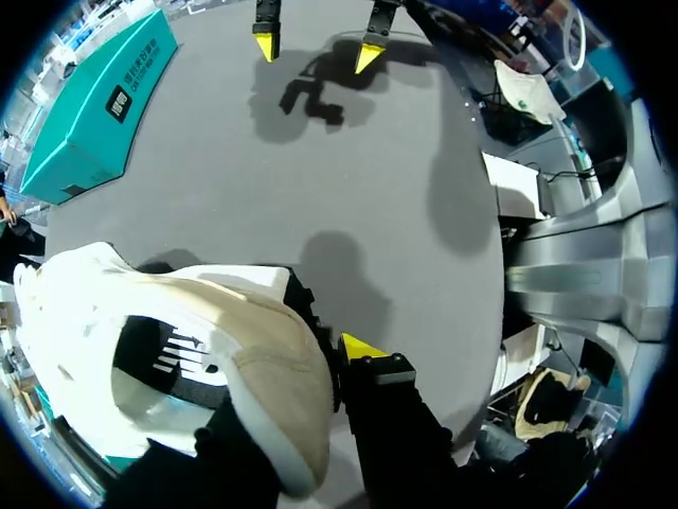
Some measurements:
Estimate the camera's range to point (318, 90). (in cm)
~27.7 cm

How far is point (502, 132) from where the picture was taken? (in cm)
~125.7 cm

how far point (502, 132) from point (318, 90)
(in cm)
~191.6 cm

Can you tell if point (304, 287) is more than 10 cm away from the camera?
yes

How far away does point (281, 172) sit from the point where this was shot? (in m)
~0.262 m

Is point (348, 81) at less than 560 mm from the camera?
yes

